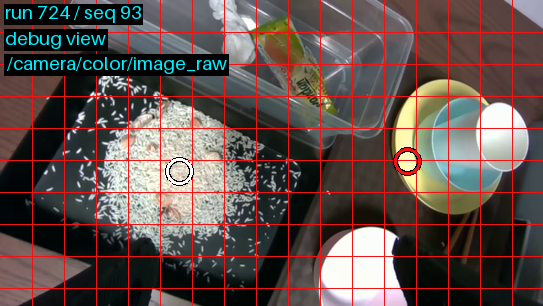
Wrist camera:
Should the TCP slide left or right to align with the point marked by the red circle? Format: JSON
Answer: {"answer": "right"}
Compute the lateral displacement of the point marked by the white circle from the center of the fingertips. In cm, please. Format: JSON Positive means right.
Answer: {"right_cm": -10.4}
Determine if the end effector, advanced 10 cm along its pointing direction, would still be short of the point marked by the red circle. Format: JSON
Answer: {"answer": true}
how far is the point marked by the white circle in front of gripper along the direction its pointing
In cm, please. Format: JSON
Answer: {"answer_cm": 19.4}
